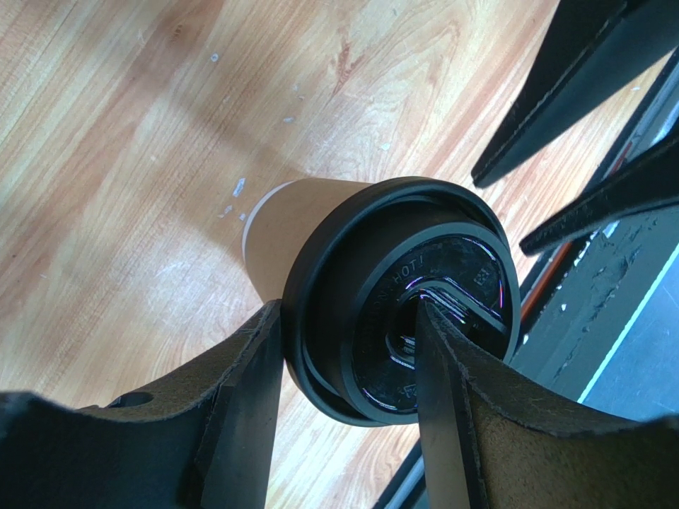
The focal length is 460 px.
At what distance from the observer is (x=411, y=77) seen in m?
0.234

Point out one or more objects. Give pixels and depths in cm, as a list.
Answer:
- black lid (370, 265): 12.7 cm
- kraft-brown cup (291, 227): 16.7 cm

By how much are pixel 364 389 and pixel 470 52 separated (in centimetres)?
19.6

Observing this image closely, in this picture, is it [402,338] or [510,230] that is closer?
[402,338]

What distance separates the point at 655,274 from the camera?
0.407 m

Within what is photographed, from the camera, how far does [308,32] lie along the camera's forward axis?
20.2 cm

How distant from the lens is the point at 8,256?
174 mm

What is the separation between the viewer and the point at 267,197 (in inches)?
8.48

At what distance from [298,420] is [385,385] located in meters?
0.142

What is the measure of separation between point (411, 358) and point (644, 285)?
364mm

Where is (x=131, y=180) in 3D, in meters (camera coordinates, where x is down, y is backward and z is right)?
(-0.030, -0.186, -0.084)

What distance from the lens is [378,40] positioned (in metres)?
0.219

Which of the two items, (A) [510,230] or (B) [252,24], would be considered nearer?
(B) [252,24]

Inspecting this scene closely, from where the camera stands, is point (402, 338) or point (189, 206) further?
point (189, 206)

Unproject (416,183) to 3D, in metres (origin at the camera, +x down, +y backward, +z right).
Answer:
(-0.022, -0.139, 0.023)

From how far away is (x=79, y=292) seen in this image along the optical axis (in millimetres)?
189

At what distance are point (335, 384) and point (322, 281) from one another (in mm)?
31

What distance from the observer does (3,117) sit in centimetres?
16.1
